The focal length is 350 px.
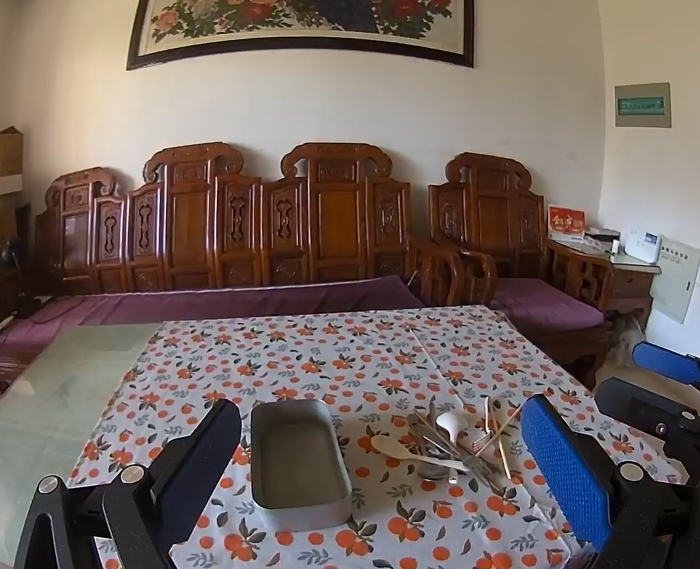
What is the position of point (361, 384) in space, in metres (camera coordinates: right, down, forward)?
(0.021, 0.196, 0.663)

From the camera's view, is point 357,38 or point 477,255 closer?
point 477,255

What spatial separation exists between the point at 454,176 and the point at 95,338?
65.72 inches

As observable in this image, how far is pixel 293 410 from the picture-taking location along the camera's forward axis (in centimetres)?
53.1

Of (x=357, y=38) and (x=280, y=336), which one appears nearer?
(x=280, y=336)

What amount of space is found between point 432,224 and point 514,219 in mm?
484

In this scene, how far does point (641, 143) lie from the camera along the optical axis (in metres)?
1.408

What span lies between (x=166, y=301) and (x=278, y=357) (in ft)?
2.861

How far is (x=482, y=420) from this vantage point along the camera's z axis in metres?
0.543

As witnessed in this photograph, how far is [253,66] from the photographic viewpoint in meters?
1.405

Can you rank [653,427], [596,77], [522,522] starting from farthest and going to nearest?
[596,77] → [522,522] → [653,427]

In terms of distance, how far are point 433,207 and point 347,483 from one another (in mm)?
1487

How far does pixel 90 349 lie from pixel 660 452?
1.320 meters

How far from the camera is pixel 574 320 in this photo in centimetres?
118.2

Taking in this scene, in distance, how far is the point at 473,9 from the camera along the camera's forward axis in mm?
1389

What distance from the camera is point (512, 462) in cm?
44.3

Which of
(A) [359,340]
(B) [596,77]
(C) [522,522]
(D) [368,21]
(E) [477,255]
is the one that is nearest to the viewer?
(C) [522,522]

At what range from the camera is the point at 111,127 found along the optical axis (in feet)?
4.485

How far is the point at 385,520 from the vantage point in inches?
14.36

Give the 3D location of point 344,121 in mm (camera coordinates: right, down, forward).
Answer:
(-38, -790, 1551)

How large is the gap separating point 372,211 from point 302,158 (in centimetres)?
41.8

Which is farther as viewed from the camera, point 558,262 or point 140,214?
point 558,262

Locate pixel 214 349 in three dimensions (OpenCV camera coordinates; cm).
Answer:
(-32.9, 15.1, 78.1)
